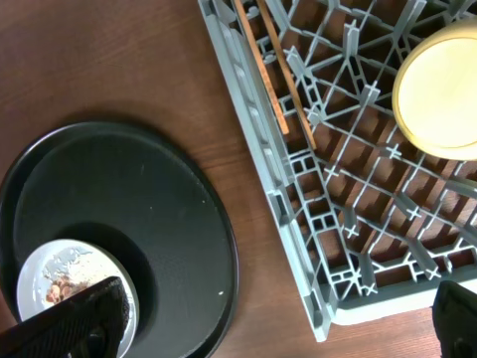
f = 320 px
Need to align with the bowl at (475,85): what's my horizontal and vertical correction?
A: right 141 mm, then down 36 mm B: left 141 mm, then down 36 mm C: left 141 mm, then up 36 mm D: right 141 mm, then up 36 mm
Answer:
D
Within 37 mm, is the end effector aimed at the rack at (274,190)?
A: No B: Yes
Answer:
A
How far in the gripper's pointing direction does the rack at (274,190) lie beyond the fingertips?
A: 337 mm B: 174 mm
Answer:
B
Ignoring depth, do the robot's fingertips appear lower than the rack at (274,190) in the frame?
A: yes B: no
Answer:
A
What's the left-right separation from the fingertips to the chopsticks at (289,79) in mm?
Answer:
right 10 mm
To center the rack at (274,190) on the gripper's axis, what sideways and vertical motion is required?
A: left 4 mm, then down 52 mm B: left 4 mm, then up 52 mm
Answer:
A
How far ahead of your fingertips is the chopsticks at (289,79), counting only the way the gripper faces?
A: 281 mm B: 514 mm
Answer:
A
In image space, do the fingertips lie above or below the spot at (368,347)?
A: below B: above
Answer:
B
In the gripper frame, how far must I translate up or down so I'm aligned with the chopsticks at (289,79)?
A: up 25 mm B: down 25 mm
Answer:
A
